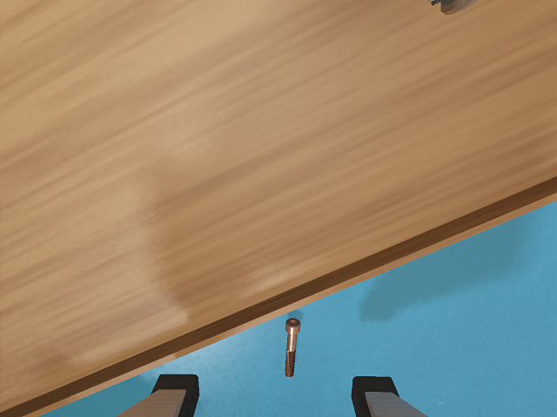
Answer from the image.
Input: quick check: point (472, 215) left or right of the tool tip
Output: Right.
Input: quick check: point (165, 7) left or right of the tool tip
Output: Left.
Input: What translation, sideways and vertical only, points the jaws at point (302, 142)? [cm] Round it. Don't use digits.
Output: Right: one centimetre / up: six centimetres.
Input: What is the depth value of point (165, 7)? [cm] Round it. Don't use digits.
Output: Seven centimetres.
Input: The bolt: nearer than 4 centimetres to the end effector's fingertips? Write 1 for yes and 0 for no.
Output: 1
